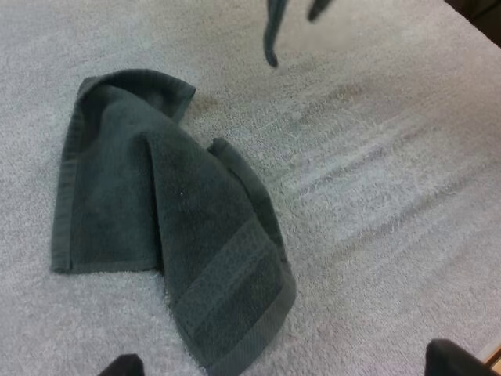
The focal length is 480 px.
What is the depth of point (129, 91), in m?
0.449
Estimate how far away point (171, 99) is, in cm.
47.3
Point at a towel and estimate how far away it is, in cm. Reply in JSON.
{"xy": [149, 200], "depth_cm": 38.7}
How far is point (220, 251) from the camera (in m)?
0.372
